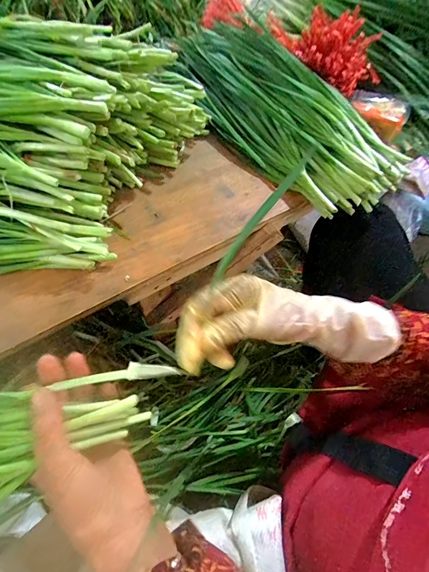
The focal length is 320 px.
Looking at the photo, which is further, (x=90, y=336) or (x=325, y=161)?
(x=90, y=336)

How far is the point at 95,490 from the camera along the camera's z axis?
0.214 m

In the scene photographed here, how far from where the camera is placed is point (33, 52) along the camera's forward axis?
12.22 inches

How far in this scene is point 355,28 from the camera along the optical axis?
17.87 inches

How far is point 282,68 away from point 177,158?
0.206 meters

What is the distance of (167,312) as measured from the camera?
1.497ft

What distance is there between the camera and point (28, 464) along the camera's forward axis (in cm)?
22.1

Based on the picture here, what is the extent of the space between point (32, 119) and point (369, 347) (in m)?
0.366

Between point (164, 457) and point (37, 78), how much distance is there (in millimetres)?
487

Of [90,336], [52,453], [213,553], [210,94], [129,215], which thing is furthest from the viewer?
[210,94]

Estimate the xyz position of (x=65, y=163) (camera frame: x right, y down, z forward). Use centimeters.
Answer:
(-14.2, -11.7, 30.6)

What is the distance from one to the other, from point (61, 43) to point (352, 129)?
330 millimetres

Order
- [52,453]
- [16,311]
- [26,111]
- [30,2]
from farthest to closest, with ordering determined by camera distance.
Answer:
[30,2] > [16,311] > [26,111] > [52,453]

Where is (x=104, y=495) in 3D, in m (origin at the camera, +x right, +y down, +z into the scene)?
(-0.074, 0.140, 0.215)

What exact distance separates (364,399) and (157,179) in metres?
0.368

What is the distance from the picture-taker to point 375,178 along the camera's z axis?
1.247 ft

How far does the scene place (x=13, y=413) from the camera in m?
0.228

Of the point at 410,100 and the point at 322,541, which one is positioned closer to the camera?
the point at 322,541

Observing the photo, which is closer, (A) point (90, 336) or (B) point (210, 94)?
(A) point (90, 336)

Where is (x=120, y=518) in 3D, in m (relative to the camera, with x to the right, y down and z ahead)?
(-0.062, 0.154, 0.212)

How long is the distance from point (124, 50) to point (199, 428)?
0.482 m

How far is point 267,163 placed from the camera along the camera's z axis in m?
0.423

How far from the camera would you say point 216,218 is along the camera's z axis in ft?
1.286
